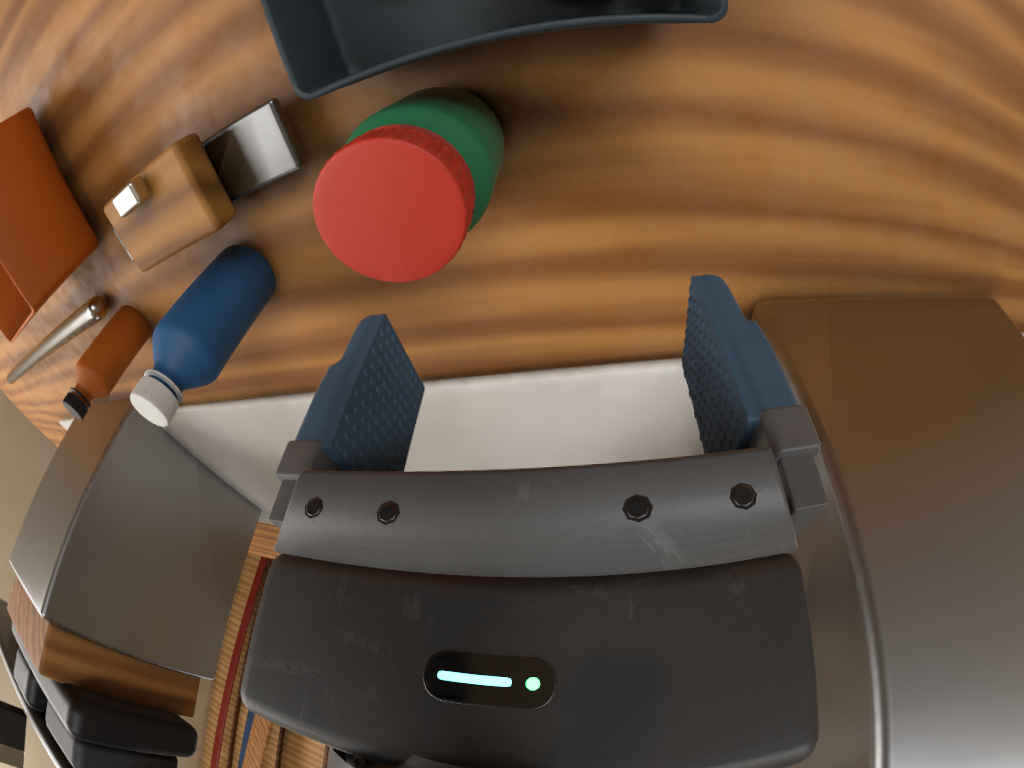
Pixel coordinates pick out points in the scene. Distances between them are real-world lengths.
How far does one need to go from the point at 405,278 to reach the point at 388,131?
0.180 feet

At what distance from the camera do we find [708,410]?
0.101 m

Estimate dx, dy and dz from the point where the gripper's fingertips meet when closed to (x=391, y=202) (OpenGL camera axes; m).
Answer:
(-0.049, 0.045, 0.009)

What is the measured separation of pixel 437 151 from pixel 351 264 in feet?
0.178

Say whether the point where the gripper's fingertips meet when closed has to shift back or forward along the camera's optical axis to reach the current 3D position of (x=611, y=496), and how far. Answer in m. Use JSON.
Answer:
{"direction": "back", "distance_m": 0.068}

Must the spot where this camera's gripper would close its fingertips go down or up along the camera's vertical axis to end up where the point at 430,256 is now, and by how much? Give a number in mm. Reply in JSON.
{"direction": "up", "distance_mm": 30}

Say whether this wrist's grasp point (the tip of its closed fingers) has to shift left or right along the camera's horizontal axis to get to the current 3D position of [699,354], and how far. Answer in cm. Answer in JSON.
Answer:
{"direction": "right", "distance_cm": 4.5}

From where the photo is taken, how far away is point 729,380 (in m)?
0.083

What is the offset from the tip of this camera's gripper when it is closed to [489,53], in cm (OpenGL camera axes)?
(-2.0, 14.1, -1.7)

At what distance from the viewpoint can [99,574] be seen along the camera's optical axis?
27.8cm

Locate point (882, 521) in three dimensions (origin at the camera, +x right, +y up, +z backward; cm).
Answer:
(17.1, -6.3, -12.4)

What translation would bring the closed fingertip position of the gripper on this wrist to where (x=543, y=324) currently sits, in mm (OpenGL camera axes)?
(12, 26, -145)

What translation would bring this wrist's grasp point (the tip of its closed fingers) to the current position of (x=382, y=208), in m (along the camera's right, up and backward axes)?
(-0.053, 0.044, 0.008)

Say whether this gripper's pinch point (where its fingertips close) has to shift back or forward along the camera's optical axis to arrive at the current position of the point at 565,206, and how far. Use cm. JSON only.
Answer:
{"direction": "forward", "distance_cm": 7.8}

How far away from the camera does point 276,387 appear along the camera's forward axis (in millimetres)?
353

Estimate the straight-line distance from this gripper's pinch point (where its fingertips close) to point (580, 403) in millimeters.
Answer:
195

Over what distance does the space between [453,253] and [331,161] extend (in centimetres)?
5.3

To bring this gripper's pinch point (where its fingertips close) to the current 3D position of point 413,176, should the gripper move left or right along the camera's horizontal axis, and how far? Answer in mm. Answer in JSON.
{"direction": "left", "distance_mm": 40}

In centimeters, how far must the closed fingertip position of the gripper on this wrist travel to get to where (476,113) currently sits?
10.3

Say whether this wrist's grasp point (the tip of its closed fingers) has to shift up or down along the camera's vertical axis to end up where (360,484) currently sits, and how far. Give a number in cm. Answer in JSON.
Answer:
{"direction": "down", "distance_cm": 3.5}
